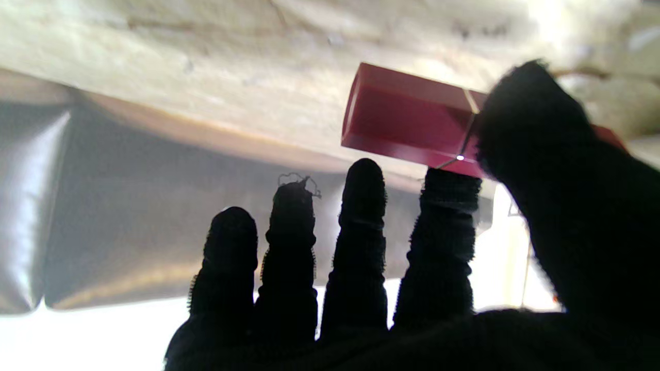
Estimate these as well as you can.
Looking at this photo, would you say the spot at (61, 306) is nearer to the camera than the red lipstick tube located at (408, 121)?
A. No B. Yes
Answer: A
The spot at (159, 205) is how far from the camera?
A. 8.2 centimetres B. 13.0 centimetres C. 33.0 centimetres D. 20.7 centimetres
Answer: C
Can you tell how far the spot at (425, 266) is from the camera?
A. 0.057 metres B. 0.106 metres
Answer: B
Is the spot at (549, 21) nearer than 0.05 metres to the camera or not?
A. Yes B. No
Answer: B
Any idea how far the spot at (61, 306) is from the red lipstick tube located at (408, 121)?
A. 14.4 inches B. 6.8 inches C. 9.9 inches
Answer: A
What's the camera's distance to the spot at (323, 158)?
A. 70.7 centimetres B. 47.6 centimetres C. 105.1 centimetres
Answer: B
